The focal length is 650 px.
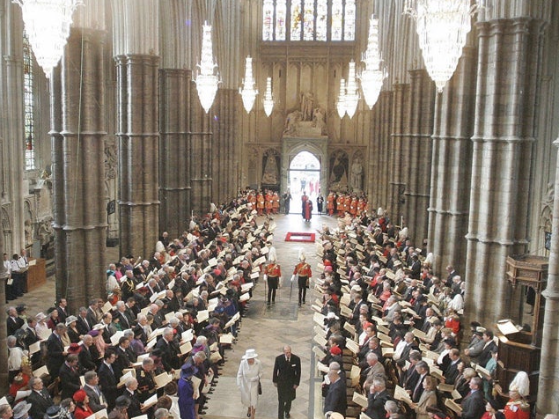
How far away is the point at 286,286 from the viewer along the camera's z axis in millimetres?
25114

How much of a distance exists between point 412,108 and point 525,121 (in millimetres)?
13299

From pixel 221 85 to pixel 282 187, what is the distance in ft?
32.3

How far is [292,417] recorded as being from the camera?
43.3 ft

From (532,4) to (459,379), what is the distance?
9515 mm

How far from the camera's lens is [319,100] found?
48.3m

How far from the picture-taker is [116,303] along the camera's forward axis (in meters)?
15.6

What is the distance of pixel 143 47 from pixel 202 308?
1104cm

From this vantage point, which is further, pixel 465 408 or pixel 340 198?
pixel 340 198

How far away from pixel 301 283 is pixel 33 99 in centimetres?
1381

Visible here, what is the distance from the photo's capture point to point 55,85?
1793 cm

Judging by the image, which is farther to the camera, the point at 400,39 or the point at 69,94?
the point at 400,39

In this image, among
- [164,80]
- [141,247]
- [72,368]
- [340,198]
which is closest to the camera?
[72,368]

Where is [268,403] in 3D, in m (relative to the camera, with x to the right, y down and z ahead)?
(-0.25, 4.17, 13.87)

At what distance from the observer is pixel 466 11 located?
1219cm

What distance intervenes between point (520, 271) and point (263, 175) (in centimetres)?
3556

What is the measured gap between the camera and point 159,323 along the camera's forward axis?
14868 mm

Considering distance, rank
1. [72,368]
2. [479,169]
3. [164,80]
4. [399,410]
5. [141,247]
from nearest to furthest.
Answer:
[399,410]
[72,368]
[479,169]
[141,247]
[164,80]

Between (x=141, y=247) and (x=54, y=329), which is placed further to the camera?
(x=141, y=247)

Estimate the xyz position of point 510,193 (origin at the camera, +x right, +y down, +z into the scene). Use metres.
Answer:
(5.68, -0.39, 16.39)

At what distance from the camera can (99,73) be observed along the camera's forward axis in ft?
61.0

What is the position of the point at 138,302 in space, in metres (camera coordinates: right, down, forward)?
(-3.61, 2.38, 16.45)

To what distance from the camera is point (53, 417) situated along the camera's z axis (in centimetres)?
917
